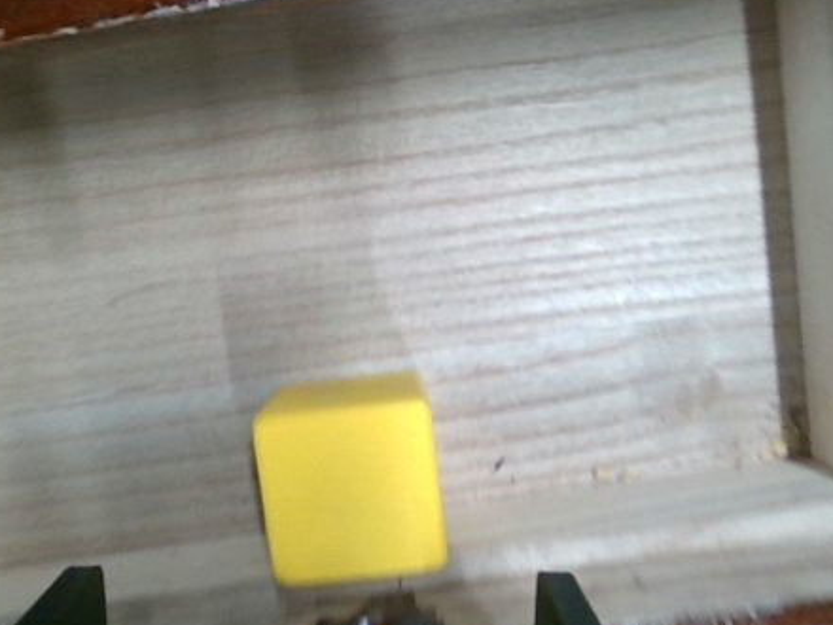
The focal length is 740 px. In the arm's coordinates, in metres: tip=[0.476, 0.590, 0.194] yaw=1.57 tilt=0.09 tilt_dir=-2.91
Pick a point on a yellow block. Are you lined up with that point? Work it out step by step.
Yellow block: at (349, 476)
Where the gripper would land: (338, 534)
Gap right in the picture ≈ 0.003 m
Gap up in the picture ≈ 0.016 m
Picture right, in the arm's axes = (cos(yaw), sin(yaw)) = (cos(1.57), sin(1.57)) = (0.001, 1.000)
Picture up, in the arm's axes = (-sin(yaw), cos(yaw)) = (-1.000, 0.001)
Move = gap right * picture right + gap up * picture up = 0.003 * (0.001, 1.000) + 0.016 * (-1.000, 0.001) = (-0.016, 0.003) m
New position = tip + move = (0.476, 0.590) + (-0.016, 0.003) = (0.460, 0.593) m
Length of the move = sqrt((-0.016)^2 + 0.003^2) = 0.016 m
Lined up (within 0.02 m)? 0.016 < 0.02, so yes
